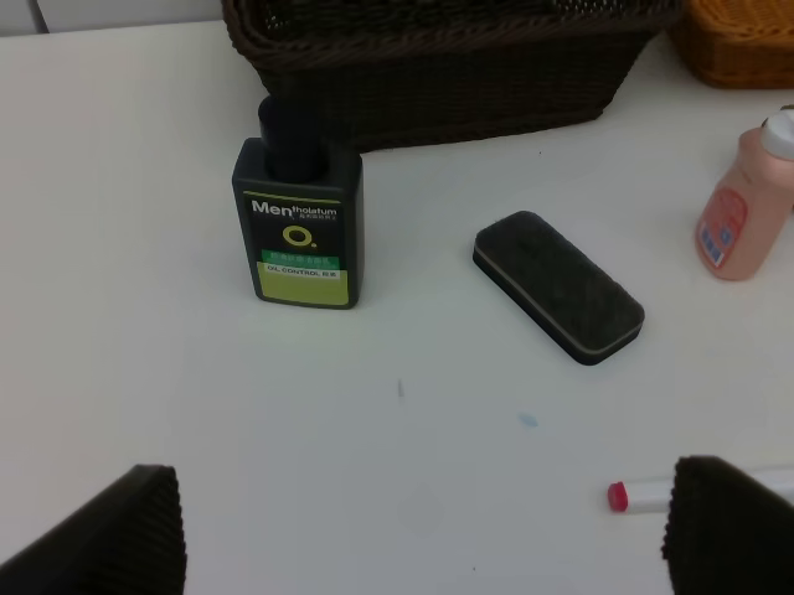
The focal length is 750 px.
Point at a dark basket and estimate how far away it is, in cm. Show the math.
Location: (410, 73)
Edge pixels: (259, 75), (625, 75)
Span in pixels = 625 − 259 = 366 px
Actual span ≈ 26.0 cm
Depth = focal length × actual span / span in pixels = 750 × 26.0 / 366 = 53.3 cm
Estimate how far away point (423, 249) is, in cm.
49.4
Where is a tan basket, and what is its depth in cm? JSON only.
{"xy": [735, 44], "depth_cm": 57.7}
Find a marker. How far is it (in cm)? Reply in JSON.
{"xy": [627, 496], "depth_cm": 37.9}
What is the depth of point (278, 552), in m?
0.36
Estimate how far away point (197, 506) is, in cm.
37.7
